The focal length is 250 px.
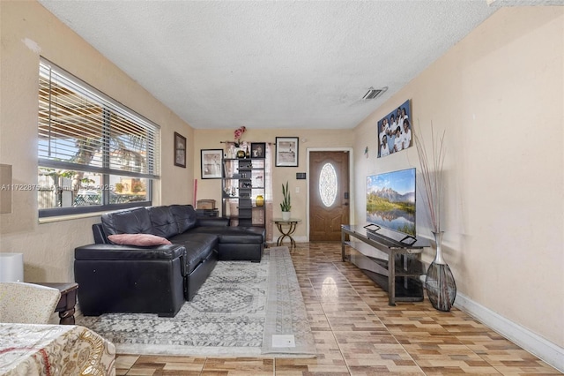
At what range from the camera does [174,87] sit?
11.0 ft

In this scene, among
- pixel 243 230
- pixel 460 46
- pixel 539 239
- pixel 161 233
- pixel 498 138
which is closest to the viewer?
pixel 539 239

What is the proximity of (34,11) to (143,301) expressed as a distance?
242 cm

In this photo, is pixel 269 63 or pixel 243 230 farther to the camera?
pixel 243 230

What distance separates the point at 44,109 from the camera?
200 centimetres

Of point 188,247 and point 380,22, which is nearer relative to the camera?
point 380,22

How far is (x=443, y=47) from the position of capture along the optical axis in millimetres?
2439

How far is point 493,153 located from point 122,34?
3363 mm

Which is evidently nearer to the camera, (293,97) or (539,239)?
(539,239)

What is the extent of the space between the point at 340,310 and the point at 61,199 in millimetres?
2737

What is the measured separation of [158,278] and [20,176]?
4.03ft

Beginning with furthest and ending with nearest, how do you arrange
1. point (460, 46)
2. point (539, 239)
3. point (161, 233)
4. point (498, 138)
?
point (161, 233) → point (460, 46) → point (498, 138) → point (539, 239)

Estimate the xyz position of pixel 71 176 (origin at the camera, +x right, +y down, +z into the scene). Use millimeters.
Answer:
(-1977, -112, 2309)

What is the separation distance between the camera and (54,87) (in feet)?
6.83

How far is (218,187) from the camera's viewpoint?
5.55 metres

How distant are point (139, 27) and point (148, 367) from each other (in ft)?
8.56

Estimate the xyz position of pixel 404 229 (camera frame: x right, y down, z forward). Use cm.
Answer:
(139, 48, 279)

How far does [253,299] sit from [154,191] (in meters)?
2.46

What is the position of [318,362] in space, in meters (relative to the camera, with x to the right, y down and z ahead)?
(0.24, 1.15, 1.62)

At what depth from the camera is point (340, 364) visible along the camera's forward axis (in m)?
1.60

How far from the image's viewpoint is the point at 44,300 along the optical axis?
1027mm

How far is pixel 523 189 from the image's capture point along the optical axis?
69.8 inches

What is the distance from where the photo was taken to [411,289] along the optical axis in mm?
2615
